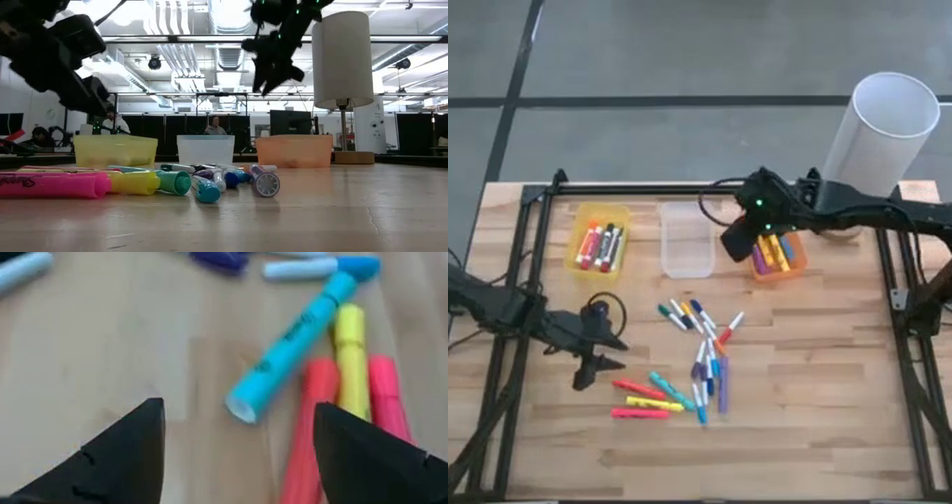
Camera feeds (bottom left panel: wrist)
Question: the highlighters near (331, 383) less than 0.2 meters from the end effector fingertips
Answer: Yep.

